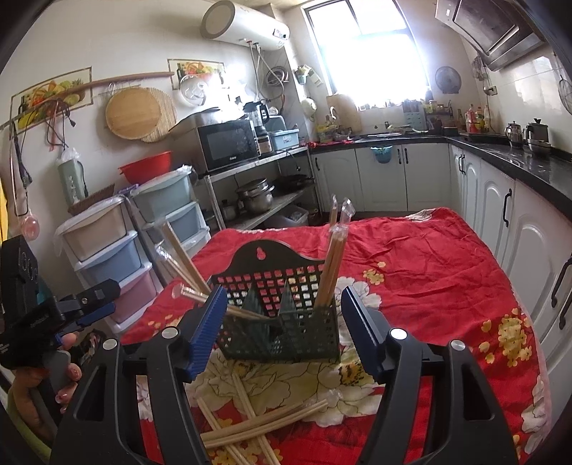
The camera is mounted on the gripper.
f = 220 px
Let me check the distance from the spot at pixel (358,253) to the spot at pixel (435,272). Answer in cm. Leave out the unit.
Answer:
18.0
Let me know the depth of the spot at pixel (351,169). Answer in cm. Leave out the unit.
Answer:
178.9
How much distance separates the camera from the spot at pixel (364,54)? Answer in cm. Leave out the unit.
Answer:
165.4
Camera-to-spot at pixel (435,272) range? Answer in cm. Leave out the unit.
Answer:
32.5
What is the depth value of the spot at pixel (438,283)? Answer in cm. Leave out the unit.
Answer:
30.1
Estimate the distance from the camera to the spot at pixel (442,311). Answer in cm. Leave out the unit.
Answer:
25.0
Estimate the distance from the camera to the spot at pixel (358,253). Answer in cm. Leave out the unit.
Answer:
46.3
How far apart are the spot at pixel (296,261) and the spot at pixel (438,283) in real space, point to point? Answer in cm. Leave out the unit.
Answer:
25.4
